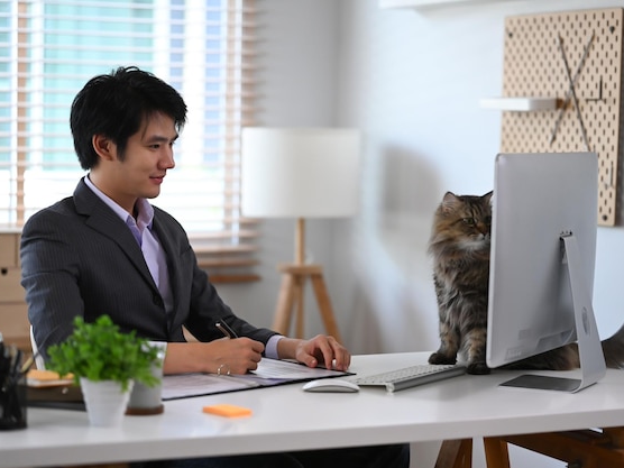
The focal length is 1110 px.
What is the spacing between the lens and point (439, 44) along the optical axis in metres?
4.28

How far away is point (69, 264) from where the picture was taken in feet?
8.00

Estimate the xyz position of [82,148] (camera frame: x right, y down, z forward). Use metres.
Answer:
(-0.55, -0.21, 2.66)

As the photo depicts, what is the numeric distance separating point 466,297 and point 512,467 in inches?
58.5

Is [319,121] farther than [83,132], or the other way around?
[319,121]

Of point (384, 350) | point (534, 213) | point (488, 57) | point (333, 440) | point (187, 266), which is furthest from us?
point (384, 350)

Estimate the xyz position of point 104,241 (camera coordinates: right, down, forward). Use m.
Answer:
(-0.47, 0.02, 2.53)

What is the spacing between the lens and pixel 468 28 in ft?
13.4

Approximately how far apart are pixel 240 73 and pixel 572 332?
8.82 feet

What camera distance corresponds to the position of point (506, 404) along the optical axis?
7.26ft

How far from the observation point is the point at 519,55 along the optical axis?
148 inches

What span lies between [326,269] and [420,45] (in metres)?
1.26

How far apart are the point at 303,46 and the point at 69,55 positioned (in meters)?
1.07

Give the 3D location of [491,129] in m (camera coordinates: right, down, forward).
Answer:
(0.64, -0.37, 3.96)

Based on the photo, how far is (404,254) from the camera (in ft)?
15.0

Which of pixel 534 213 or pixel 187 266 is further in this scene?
pixel 187 266

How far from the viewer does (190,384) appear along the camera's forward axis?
2275 mm

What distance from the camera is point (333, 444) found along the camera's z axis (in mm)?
1941

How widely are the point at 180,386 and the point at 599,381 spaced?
97 cm

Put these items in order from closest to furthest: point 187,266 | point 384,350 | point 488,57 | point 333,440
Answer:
point 333,440
point 187,266
point 488,57
point 384,350

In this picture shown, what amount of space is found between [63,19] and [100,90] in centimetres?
208

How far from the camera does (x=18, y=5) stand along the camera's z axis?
14.5ft

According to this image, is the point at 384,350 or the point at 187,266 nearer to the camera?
the point at 187,266
